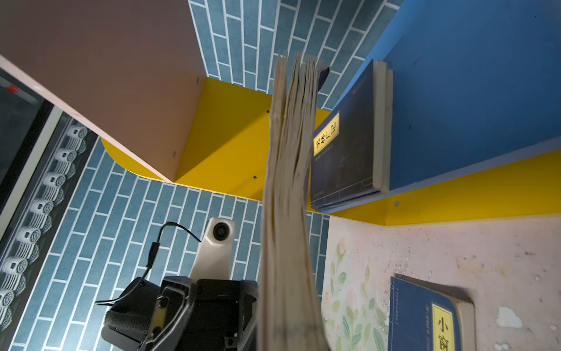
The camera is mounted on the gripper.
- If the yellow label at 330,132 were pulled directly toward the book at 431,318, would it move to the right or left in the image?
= right
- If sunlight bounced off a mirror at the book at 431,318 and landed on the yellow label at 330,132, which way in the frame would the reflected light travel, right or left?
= left
